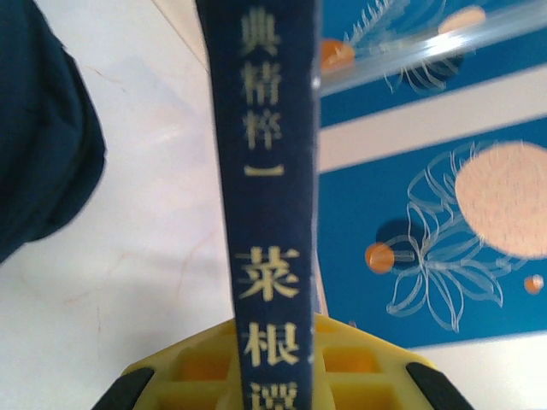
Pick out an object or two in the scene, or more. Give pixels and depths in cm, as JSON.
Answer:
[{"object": "pale table", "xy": [154, 282], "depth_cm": 38.5}, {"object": "bag", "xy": [43, 128], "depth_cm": 20.9}, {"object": "book", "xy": [273, 213], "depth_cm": 4.5}]

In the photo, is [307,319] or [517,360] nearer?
[307,319]

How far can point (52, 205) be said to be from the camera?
0.695 ft

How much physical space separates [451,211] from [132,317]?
646mm

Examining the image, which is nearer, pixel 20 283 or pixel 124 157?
pixel 20 283

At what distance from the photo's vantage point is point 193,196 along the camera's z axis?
0.53m

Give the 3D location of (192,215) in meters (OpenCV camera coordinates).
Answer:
(-0.124, 0.017, 0.512)

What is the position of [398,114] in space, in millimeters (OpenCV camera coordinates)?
(300, -215, 804)

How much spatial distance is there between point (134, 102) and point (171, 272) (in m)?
0.23

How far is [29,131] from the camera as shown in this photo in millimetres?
205

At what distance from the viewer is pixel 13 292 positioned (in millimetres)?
234

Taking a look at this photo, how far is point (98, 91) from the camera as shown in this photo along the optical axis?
0.37 m

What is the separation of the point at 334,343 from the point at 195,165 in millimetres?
521

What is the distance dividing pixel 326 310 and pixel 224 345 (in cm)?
70.1

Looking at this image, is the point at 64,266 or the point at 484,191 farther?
the point at 484,191

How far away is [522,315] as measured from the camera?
62.1cm

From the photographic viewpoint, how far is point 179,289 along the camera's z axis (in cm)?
43.2

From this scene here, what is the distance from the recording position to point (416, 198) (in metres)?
0.74
